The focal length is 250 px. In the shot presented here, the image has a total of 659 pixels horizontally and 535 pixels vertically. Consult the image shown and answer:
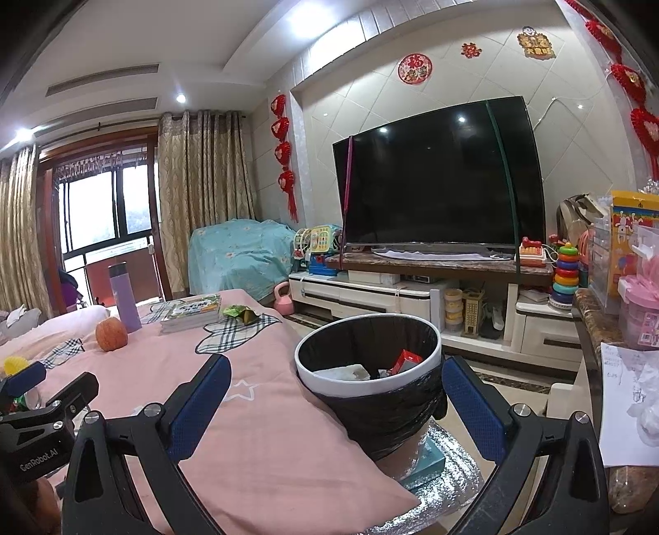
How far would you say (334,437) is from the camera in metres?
0.212

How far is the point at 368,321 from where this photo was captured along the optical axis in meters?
0.429

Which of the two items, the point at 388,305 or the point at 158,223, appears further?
the point at 158,223

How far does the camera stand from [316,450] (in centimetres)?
19.6

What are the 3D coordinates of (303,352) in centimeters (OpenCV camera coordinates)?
(-4.5, 10.1, 35.6)

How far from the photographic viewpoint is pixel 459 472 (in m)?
0.342

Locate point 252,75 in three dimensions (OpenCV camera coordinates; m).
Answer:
(-0.818, -2.052, 1.793)

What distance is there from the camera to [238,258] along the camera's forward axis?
1865mm

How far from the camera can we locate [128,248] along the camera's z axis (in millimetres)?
2929

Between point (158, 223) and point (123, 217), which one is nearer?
point (158, 223)

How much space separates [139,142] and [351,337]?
10.449 ft

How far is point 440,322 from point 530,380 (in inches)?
20.38

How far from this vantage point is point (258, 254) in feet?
6.242

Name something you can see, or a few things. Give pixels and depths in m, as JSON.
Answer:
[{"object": "black television", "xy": [436, 181], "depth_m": 1.117}, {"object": "white-rimmed bin", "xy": [367, 382], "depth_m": 0.241}]

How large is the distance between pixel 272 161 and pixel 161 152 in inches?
48.71

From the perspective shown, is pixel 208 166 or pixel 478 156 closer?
pixel 478 156

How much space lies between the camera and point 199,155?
2197 millimetres

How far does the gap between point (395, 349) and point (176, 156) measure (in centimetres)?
277.3
